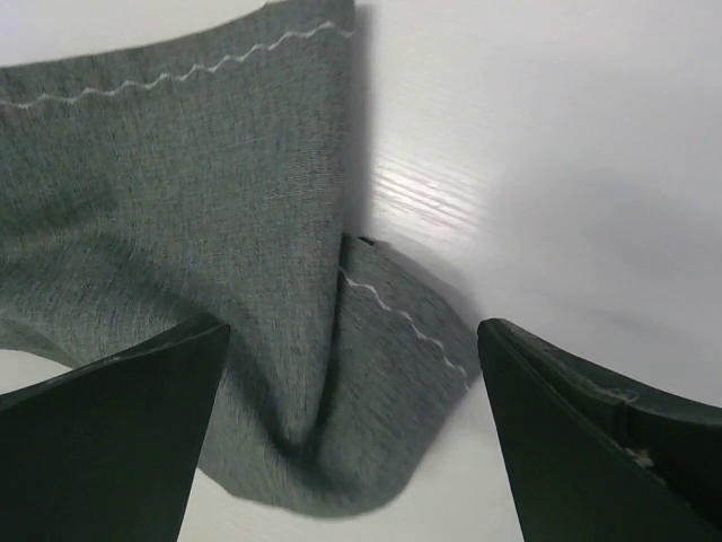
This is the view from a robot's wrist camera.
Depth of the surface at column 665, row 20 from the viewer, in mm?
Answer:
204 mm.
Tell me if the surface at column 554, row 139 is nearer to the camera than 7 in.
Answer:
Nope.
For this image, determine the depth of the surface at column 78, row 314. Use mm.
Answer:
257 mm.
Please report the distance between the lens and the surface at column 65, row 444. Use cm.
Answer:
6.8 cm.
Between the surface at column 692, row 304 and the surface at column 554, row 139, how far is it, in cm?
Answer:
10.4 cm.
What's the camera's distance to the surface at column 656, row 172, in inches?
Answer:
8.3 in.
